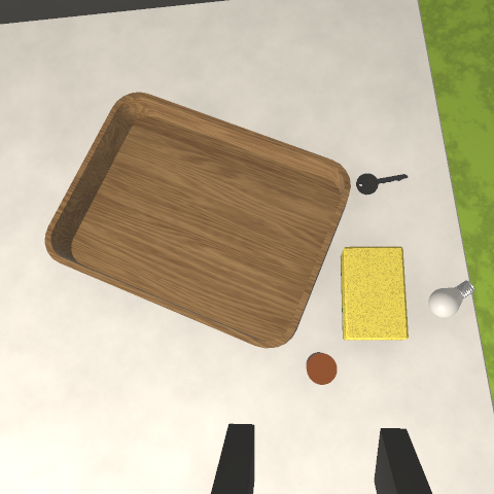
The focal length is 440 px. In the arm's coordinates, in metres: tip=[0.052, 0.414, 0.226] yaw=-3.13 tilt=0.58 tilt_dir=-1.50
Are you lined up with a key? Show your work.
Key: at (374, 182)
Where the gripper would land: (306, 378)
Gap right in the picture ≈ 0.069 m
Gap up in the picture ≈ 0.203 m
Picture right, in the arm's axes = (cos(yaw), sin(yaw)) = (cos(-3.13), sin(-3.13)) = (-1.000, -0.012)
Picture up, in the arm's axes = (-sin(yaw), cos(yaw)) = (0.012, -1.000)
Move = gap right × picture right + gap up × picture up = 0.069 × (-1.000, -0.012) + 0.203 × (0.012, -1.000) = (-0.067, -0.204) m
New position = tip + move = (0.052, 0.414) + (-0.067, -0.204) = (-0.015, 0.210) m
Length of the move = √((-0.067)² + (-0.204)²) = 0.215 m
Lined up (within 0.02 m)? 0.215 ≥ 0.02, so no
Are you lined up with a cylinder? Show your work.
Cylinder: at (321, 367)
Where the gripper would land: (306, 378)
Gap right in the picture ≈ 0.011 m
Gap up in the picture ≈ 0.014 m
Picture right, in the arm's axes = (cos(yaw), sin(yaw)) = (cos(-3.13), sin(-3.13)) = (-1.000, -0.012)
Picture up, in the arm's axes = (-sin(yaw), cos(yaw)) = (0.012, -1.000)
Move = gap right × picture right + gap up × picture up = 0.011 × (-1.000, -0.012) + 0.014 × (0.012, -1.000) = (-0.011, -0.014) m
New position = tip + move = (0.052, 0.414) + (-0.011, -0.014) = (0.041, 0.400) m
Length of the move = √((-0.011)² + (-0.014)²) = 0.018 m
Lined up (within 0.02 m)? 0.018 < 0.02, so yes
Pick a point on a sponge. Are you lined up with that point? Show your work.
Sponge: at (374, 293)
Where the gripper would land: (306, 378)
Gap right in the picture ≈ 0.061 m
Gap up in the picture ≈ 0.080 m
Picture right, in the arm's axes = (cos(yaw), sin(yaw)) = (cos(-3.13), sin(-3.13)) = (-1.000, -0.012)
Picture up, in the arm's axes = (-sin(yaw), cos(yaw)) = (0.012, -1.000)
Move = gap right × picture right + gap up × picture up = 0.061 × (-1.000, -0.012) + 0.080 × (0.012, -1.000) = (-0.060, -0.081) m
New position = tip + move = (0.052, 0.414) + (-0.060, -0.081) = (-0.008, 0.333) m
Length of the move = √((-0.060)² + (-0.081)²) = 0.101 m
Lined up (within 0.02 m)? 0.101 ≥ 0.02, so no
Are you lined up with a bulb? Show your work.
Bulb: at (449, 298)
Where the gripper would land: (306, 378)
Gap right in the picture ≈ 0.133 m
Gap up in the picture ≈ 0.077 m
Picture right, in the arm's axes = (cos(yaw), sin(yaw)) = (cos(-3.13), sin(-3.13)) = (-1.000, -0.012)
Picture up, in the arm's axes = (-sin(yaw), cos(yaw)) = (0.012, -1.000)
Move = gap right × picture right + gap up × picture up = 0.133 × (-1.000, -0.012) + 0.077 × (0.012, -1.000) = (-0.132, -0.079) m
New position = tip + move = (0.052, 0.414) + (-0.132, -0.079) = (-0.080, 0.335) m
Length of the move = √((-0.132)² + (-0.079)²) = 0.154 m
Lined up (within 0.02 m)? 0.154 ≥ 0.02, so no
